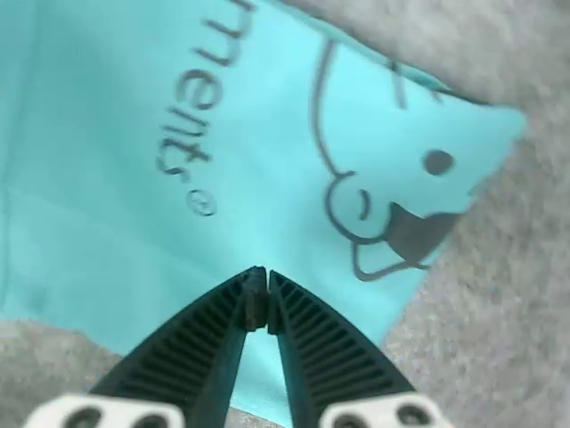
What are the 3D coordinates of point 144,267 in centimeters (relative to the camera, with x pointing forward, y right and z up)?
(17.0, -6.3, -2.2)

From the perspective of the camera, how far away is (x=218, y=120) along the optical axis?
14.9 cm

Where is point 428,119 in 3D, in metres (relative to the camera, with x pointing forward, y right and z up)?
(0.149, 0.050, 0.035)

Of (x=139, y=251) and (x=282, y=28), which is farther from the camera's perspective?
(x=139, y=251)

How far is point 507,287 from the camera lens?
0.572 ft

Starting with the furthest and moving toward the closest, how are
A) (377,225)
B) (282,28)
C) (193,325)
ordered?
(377,225), (282,28), (193,325)

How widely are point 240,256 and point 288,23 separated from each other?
9.0 cm

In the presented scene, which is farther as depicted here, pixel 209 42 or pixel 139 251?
pixel 139 251

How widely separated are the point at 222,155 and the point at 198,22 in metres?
0.046

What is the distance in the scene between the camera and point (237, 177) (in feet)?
0.514

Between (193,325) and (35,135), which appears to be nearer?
(193,325)

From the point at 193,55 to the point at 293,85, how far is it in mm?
36

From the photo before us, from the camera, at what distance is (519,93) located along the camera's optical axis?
0.146 m

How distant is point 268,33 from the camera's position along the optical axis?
5.47 inches

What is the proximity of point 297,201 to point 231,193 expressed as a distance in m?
0.026

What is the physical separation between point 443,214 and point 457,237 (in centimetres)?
1.3

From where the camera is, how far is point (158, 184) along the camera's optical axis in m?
0.158

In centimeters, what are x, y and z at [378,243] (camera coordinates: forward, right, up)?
(16.6, 3.5, -1.2)

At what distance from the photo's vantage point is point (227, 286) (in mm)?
118

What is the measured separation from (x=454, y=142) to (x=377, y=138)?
2.9 centimetres

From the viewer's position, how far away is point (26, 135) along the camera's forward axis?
0.496ft

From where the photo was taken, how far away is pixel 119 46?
0.460 ft

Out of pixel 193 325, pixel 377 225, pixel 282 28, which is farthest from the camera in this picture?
pixel 377 225
